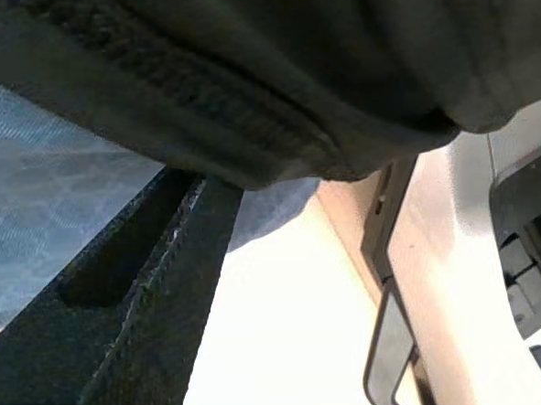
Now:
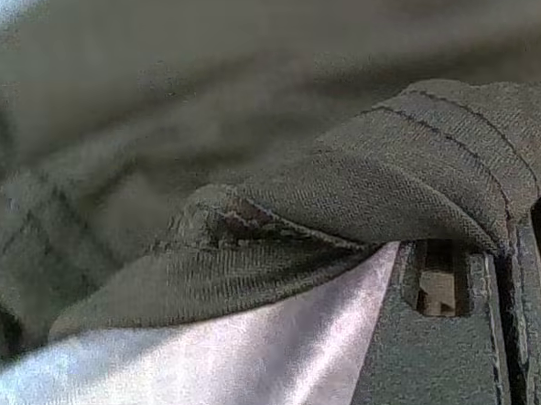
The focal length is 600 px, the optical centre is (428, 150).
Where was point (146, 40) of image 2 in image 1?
out of view
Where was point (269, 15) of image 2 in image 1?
out of view
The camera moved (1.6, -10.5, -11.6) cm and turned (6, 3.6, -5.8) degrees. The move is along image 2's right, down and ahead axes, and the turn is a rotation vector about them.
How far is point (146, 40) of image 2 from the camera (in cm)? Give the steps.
In image 1: out of view, so can't triangulate
Depth ≈ 14.4 cm
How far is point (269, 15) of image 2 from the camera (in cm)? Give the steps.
In image 1: out of view, so can't triangulate
Depth ≈ 15.1 cm
